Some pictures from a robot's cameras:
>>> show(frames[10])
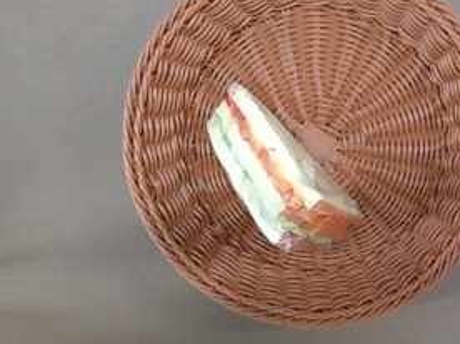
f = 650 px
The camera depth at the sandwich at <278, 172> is 45 centimetres.
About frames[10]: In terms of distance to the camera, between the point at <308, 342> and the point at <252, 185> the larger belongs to the point at <308, 342>.
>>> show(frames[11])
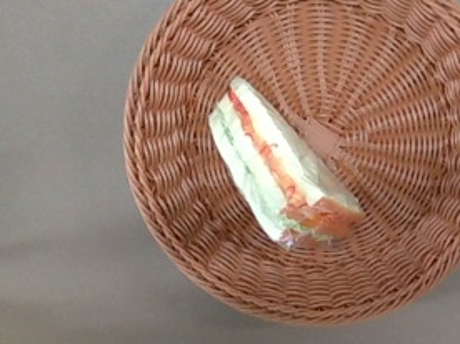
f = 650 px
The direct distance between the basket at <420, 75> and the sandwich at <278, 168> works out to 15 centimetres.
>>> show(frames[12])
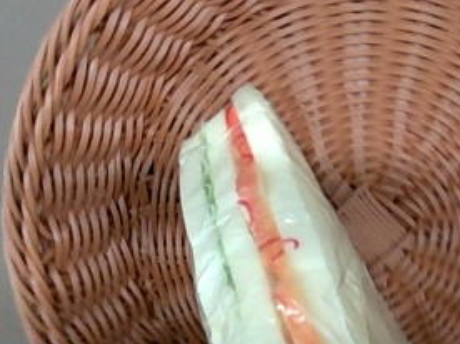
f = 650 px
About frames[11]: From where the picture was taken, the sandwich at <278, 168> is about 45 centimetres away.
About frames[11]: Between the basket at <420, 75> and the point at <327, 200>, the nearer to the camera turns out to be the point at <327, 200>.
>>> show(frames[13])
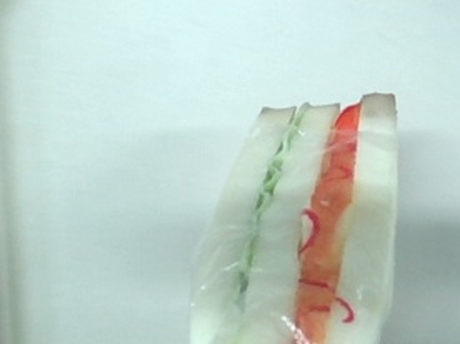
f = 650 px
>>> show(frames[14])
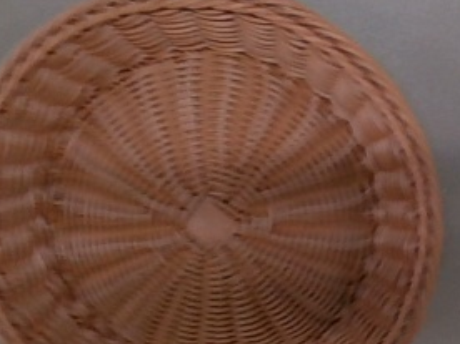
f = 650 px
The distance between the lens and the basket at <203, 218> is 43 centimetres.
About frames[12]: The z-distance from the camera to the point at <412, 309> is 29 centimetres.
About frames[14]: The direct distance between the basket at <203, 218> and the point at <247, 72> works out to 10 centimetres.
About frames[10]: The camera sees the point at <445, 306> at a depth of 56 centimetres.
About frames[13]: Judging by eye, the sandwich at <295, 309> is 13 centimetres from the camera.
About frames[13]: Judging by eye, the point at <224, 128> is 28 centimetres from the camera.
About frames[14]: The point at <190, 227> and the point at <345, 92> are 14 centimetres apart.
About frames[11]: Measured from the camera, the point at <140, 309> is 60 centimetres away.
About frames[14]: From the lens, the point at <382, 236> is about 41 centimetres away.
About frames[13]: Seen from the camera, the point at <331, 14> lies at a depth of 27 centimetres.
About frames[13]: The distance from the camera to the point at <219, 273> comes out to 15 centimetres.
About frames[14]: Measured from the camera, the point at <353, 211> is 42 centimetres away.
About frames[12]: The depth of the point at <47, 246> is 28 centimetres.
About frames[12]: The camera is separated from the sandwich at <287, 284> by 21 centimetres.
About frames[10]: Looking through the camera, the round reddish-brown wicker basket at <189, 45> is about 52 centimetres away.
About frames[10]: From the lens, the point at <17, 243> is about 60 centimetres away.
